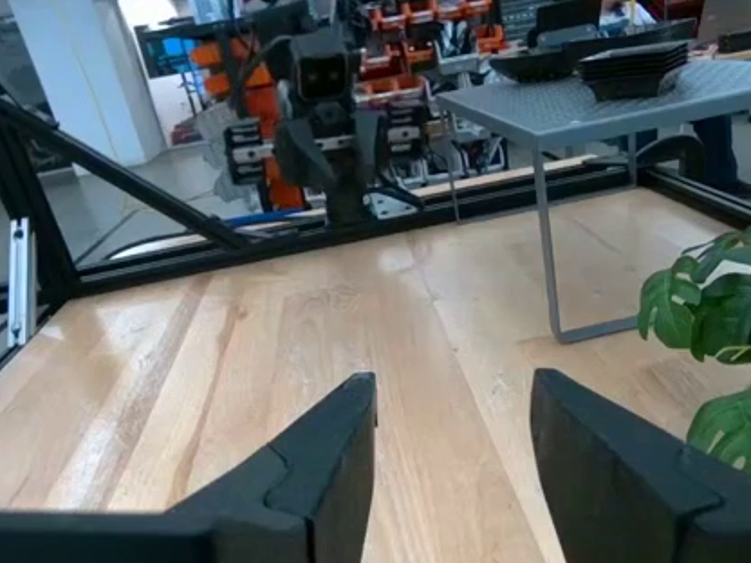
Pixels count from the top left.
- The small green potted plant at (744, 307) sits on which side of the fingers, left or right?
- Confirmed: right.
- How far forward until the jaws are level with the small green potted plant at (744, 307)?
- About 16.0cm.
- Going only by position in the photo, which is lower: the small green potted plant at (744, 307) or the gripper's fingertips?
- The gripper's fingertips are lower in the photo.
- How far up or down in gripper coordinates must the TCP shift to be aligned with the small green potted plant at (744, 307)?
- Shift 4.8cm down.
